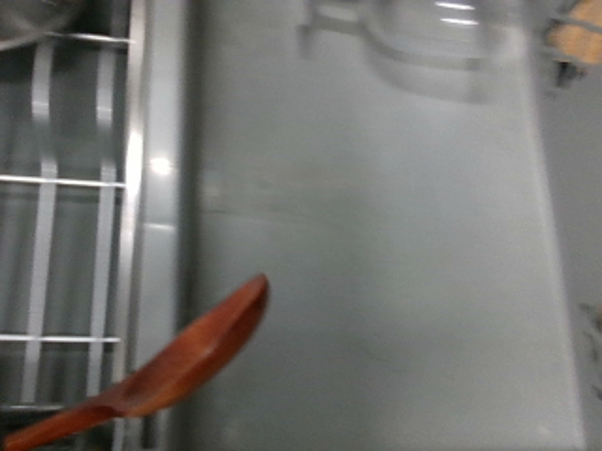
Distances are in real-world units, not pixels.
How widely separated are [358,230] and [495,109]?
0.151 meters

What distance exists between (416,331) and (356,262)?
59mm

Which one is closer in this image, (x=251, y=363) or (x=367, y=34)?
(x=251, y=363)

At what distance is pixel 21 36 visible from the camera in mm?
295

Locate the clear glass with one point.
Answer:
(424,47)

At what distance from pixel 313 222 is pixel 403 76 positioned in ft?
0.450

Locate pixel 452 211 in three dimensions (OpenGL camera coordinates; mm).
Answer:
(100, 9, -406)

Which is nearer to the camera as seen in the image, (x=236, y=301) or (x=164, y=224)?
(x=236, y=301)

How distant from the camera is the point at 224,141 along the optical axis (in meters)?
0.383

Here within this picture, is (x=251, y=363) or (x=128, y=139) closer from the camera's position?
(x=128, y=139)

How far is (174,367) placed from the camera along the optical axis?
0.164 m

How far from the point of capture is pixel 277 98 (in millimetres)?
401

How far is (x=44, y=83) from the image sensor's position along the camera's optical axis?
34.6 centimetres

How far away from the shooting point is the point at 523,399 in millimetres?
377

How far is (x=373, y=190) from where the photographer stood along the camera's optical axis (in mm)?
397

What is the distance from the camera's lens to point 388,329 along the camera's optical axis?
1.218 feet

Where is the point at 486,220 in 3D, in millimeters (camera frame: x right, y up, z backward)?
(125, 3, -409)

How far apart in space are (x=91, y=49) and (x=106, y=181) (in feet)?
0.286
